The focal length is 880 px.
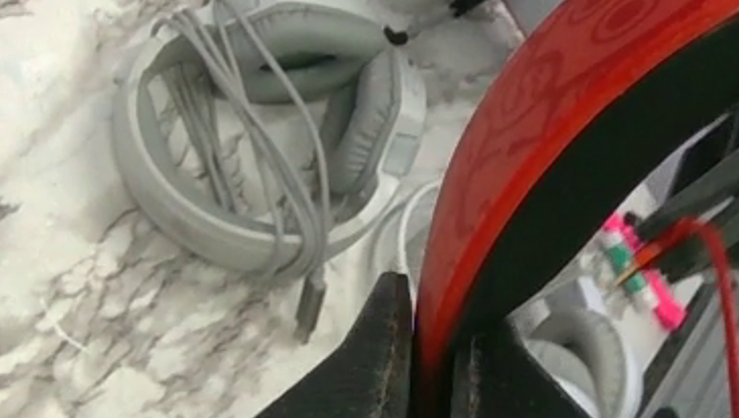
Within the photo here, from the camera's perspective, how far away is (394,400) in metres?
0.09

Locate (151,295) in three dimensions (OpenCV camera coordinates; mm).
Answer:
(-122, 49, 523)

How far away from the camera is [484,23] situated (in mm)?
806

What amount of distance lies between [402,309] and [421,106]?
1.516 ft

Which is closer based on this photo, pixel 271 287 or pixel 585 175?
pixel 585 175

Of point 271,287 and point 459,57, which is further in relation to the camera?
point 459,57

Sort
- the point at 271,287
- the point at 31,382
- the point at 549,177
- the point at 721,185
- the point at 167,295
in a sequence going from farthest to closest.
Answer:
the point at 271,287
the point at 167,295
the point at 31,382
the point at 721,185
the point at 549,177

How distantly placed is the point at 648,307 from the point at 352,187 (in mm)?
385

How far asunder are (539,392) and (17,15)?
511 millimetres

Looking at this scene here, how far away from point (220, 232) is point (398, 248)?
0.537 ft

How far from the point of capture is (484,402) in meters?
0.09

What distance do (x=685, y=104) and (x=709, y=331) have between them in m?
0.84

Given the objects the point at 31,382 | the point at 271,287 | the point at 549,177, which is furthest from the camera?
the point at 271,287

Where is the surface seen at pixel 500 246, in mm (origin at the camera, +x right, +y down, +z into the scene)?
(16, 4, 103)

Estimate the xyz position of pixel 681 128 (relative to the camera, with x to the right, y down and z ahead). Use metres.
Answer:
(0.036, -0.009, 0.098)

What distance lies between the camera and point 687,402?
0.79 meters

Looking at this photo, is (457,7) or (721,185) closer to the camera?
(721,185)

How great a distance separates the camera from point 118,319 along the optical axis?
1.666 ft

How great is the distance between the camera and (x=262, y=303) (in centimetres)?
56.5

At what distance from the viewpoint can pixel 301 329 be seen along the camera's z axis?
0.57 meters

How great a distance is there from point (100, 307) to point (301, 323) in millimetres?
123

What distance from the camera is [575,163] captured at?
0.10 m

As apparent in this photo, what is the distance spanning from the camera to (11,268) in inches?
18.99
